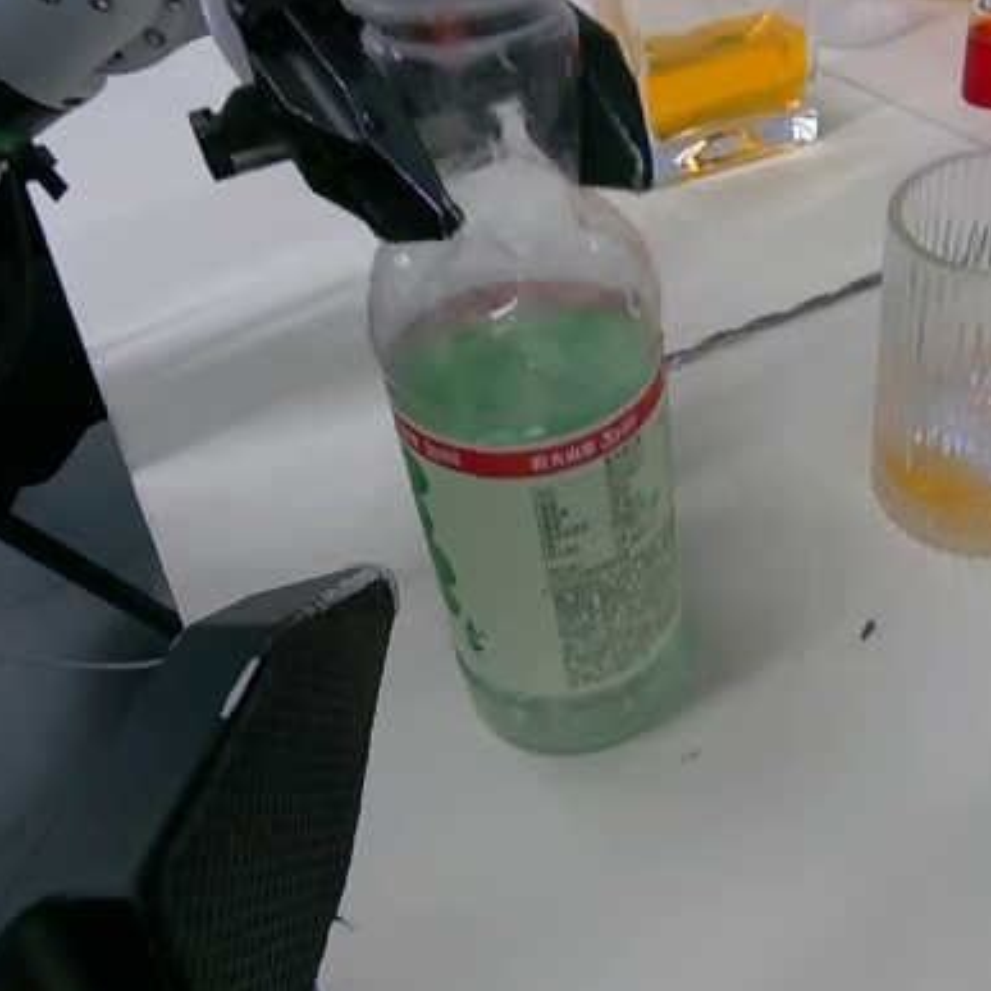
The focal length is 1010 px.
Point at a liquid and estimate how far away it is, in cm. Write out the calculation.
Pixel: (738, 67)
Endpoints: (715, 21), (737, 119)
Size in the image = √((737 − 715)² + (119 − 21)²) = 100 px
Physical size ≈ 4.3 cm
Distance from the camera = focal length × physical size / size in the image = 1010 × 4.3 / 100 = 43.4 cm
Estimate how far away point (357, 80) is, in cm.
17.1
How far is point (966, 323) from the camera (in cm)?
24.6
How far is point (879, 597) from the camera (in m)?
0.286
